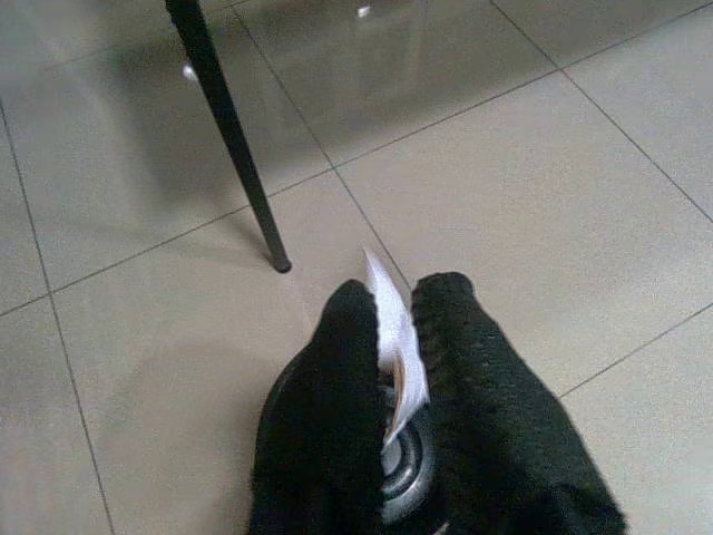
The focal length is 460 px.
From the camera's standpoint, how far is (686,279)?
79.1 centimetres

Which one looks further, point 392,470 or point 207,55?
point 392,470

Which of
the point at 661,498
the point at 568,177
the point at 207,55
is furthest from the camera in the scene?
the point at 568,177

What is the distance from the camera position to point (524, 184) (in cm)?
86.8

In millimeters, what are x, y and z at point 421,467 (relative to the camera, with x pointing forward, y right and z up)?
(662, 90, -299)

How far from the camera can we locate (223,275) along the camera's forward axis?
2.600ft

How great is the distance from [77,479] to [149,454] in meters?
0.11

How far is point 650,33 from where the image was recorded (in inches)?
39.58

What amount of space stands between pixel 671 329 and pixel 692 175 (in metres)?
0.33

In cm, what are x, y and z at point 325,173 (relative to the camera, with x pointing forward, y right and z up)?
(87.8, -6.6, 17.4)

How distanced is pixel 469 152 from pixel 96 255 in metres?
0.72

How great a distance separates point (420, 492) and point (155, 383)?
1.441 feet

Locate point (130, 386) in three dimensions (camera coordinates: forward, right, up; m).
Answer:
(0.718, -0.364, -0.195)

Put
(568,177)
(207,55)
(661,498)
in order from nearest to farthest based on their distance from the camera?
(207,55), (661,498), (568,177)

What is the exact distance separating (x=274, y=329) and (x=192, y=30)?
48.1 centimetres

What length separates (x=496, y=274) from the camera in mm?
795

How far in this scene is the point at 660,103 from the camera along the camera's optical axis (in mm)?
939

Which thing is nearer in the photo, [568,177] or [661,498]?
[661,498]

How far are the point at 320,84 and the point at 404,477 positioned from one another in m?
0.77

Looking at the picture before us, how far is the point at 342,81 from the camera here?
3.173 ft

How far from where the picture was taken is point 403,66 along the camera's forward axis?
0.98 meters

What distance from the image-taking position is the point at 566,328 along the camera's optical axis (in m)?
0.76

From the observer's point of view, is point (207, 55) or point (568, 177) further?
point (568, 177)
